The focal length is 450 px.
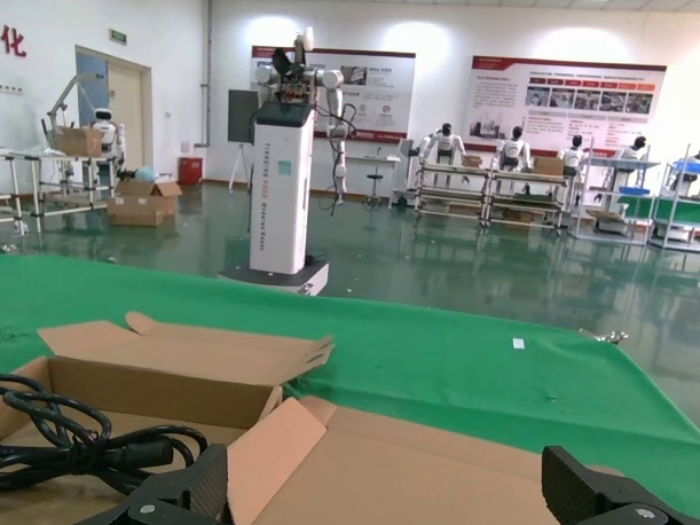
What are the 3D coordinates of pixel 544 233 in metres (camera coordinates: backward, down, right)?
(-5.604, -0.365, 2.437)

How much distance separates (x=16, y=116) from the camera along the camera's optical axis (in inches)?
180.61

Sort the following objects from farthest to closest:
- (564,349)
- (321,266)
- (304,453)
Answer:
(321,266) > (564,349) > (304,453)

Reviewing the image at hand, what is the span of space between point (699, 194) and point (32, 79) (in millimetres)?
7396

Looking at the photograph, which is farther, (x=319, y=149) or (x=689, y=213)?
(x=319, y=149)

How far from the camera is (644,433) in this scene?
0.490 m

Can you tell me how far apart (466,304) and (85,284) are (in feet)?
8.966

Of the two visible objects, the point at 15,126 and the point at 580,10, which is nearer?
the point at 15,126

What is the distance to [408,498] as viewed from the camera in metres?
0.363

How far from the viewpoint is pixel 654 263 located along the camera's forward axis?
467.7 centimetres

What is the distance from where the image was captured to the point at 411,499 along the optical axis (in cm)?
36.2

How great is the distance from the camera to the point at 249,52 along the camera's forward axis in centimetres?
659.5

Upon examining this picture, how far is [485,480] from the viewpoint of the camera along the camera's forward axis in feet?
1.287

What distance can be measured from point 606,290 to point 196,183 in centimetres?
587.3

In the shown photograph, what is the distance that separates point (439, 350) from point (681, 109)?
22.345 feet

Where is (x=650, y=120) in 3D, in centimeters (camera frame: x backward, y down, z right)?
(-581.5, -184.6, 391.5)

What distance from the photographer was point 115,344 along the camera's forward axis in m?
0.549

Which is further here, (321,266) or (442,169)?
(442,169)

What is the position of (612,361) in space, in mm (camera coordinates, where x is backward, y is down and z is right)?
(-652, 146, 386)

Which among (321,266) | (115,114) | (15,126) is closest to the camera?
(321,266)

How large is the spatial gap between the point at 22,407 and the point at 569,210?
20.095 ft

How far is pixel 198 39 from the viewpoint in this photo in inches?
263.22

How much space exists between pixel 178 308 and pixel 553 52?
6564 mm
